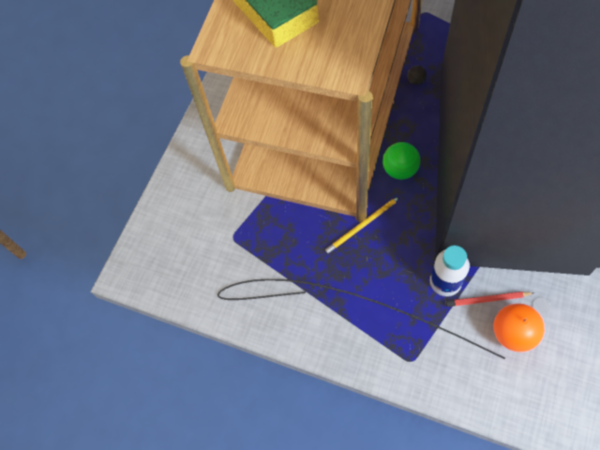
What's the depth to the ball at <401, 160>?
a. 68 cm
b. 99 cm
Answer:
b
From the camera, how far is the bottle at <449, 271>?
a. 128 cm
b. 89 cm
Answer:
b
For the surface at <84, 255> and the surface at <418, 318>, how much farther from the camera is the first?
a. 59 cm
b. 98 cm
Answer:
b
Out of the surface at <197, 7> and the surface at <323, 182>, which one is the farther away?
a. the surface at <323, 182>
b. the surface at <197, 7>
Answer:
b
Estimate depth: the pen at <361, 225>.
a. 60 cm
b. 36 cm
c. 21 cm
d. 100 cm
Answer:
d
